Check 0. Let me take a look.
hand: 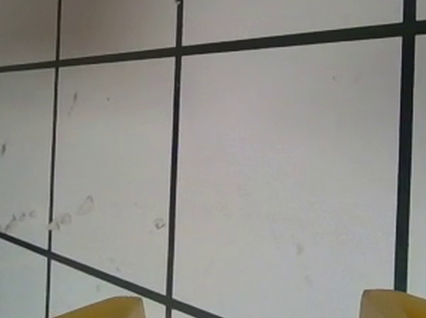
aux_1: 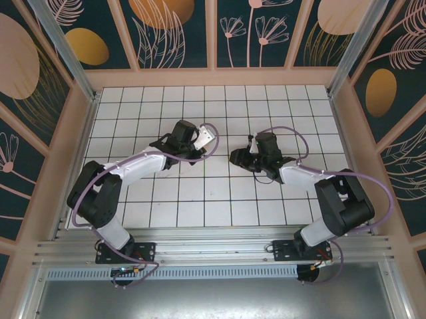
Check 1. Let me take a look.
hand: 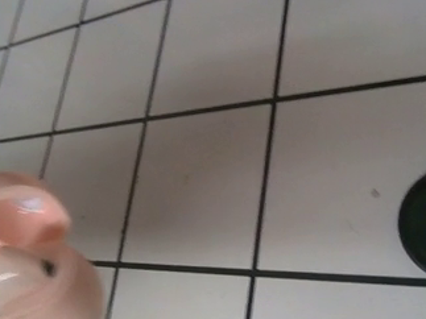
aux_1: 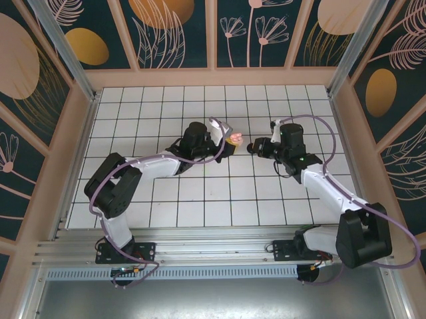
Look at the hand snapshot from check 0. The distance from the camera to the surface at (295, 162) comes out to 182 mm.
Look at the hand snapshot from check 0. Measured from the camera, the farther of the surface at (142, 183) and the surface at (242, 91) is the surface at (142, 183).
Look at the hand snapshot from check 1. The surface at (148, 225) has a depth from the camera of 325 mm.
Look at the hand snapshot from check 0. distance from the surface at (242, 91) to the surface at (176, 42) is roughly 43 mm
